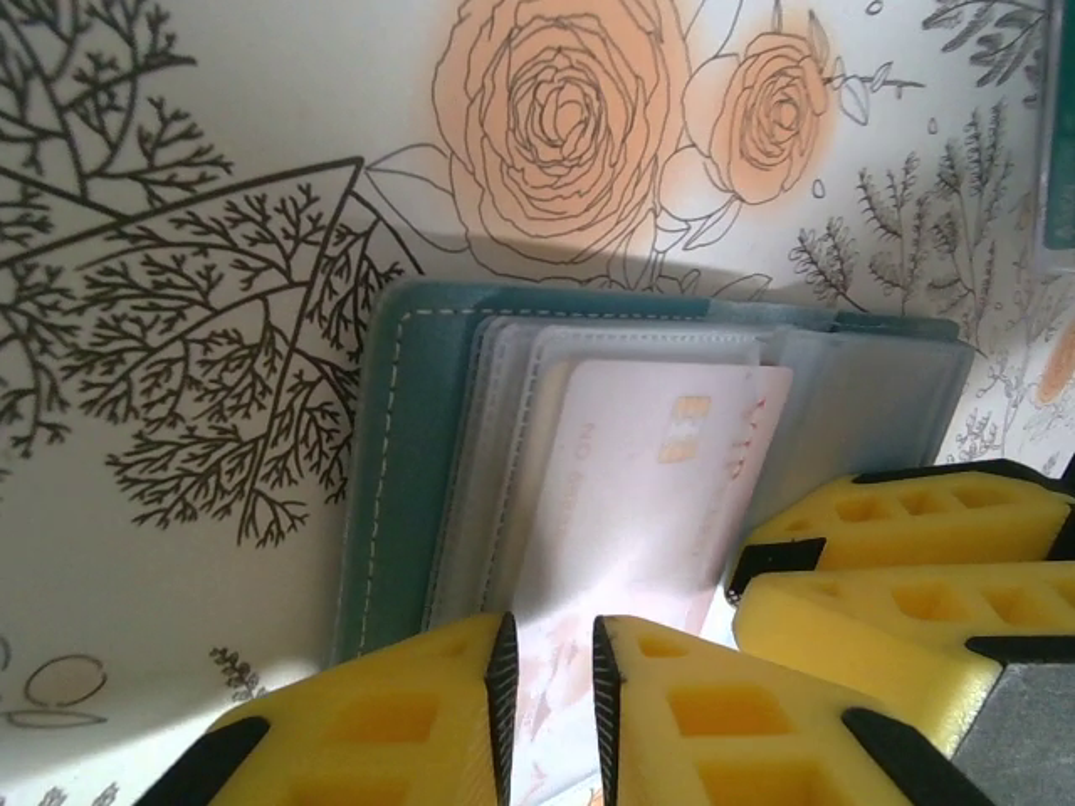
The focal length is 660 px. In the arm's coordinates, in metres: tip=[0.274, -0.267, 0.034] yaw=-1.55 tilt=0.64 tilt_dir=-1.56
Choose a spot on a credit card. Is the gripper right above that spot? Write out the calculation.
Credit card: pixel (647, 504)
Spot straight below the gripper: (531, 619)
Gap right in the picture: about 0.023 m
Gap up in the picture: about 0.012 m
Picture right, in the arm's axes = (cos(yaw), sin(yaw)) = (cos(-1.55), sin(-1.55)) = (0.021, -1.000)
Picture up, in the arm's axes = (-sin(yaw), cos(yaw)) = (1.000, 0.021)
Move = gap right * picture right + gap up * picture up = 0.023 * (0.021, -1.000) + 0.012 * (1.000, 0.021) = (0.012, -0.023) m
Goal = tip + move = (0.274, -0.267) + (0.012, -0.023) = (0.286, -0.290) m
Distance to move = sqrt(0.012^2 + (-0.023)^2) = 0.026 m
Lined up (within 0.02 m)? 0.026 >= 0.02, so no
